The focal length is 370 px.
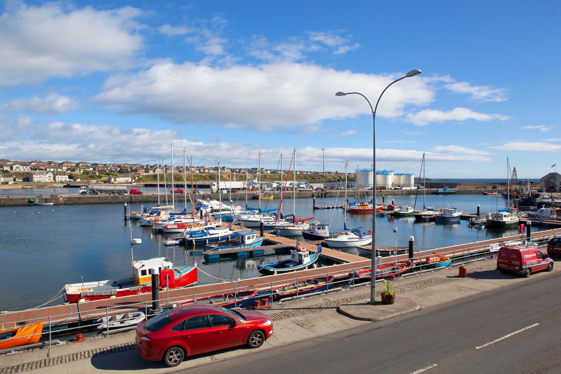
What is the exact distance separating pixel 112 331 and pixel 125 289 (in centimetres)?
1007

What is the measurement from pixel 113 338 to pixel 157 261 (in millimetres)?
13437

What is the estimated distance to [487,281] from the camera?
20.4m

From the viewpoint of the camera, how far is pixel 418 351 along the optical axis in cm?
1092

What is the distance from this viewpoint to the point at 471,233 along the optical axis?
2368 inches

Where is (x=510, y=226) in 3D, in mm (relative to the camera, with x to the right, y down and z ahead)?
(39835, 6835, 63969)

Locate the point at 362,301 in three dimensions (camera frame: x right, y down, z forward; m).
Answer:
(3.67, 5.17, 16.64)

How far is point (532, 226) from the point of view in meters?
65.1

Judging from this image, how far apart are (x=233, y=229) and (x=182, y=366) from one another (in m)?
43.4

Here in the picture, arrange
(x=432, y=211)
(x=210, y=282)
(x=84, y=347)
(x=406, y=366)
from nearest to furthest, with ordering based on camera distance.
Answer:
(x=406, y=366) → (x=84, y=347) → (x=210, y=282) → (x=432, y=211)

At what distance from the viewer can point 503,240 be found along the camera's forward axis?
36781 mm

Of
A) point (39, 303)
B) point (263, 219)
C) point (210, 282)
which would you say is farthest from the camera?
point (263, 219)

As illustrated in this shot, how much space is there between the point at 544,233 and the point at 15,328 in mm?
46789

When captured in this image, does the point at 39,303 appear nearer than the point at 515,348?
No

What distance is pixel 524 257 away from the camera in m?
21.1

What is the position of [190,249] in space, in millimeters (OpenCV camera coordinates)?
(-10885, 7549, 44719)

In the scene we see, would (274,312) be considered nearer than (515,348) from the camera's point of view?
No

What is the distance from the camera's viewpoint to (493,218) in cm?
6419

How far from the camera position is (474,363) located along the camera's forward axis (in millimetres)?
10164

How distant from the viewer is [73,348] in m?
11.9

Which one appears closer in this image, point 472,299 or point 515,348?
point 515,348

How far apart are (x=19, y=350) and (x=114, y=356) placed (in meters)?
3.76

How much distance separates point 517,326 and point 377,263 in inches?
504
